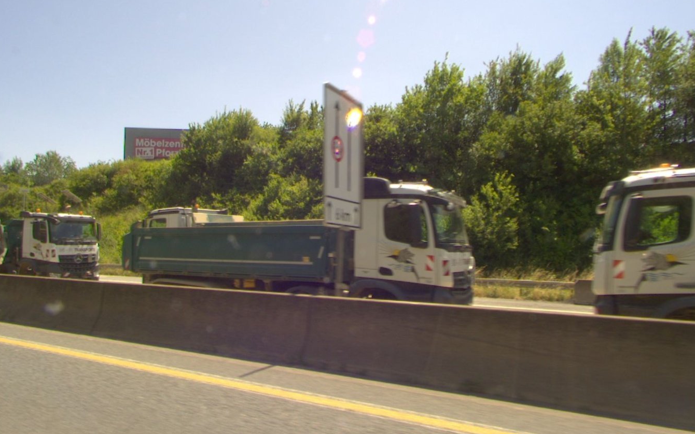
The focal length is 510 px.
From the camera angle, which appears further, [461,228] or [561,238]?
[561,238]

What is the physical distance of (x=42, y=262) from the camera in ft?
62.9

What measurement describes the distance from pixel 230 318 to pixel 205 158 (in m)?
43.8

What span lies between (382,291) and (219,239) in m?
4.11

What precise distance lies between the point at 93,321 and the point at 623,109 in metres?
29.5

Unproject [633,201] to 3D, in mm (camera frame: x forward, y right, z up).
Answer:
(8248, 4405, 214)

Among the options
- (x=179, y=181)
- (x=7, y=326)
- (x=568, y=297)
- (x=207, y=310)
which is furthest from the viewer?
(x=179, y=181)

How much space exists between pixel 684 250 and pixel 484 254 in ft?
60.7

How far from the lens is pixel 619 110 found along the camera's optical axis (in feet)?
110

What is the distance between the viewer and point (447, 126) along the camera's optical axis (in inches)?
1579

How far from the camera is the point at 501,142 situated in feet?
98.8

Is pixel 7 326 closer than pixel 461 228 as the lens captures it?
Yes

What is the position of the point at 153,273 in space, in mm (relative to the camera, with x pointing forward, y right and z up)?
(12996, -5095, -1429)

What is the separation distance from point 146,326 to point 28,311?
314 cm

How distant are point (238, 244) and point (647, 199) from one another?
26.1 feet

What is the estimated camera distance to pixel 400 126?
37.0 m

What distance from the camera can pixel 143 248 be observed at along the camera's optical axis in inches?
515

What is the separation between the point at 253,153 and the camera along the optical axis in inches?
1795

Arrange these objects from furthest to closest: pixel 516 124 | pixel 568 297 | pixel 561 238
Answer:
pixel 516 124, pixel 561 238, pixel 568 297

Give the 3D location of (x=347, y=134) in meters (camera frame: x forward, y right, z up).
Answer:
(8.10, -0.01, 1.25)

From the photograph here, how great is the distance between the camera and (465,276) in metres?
10.4

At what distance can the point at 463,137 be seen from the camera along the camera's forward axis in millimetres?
34703

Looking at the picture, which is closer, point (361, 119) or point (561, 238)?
point (361, 119)
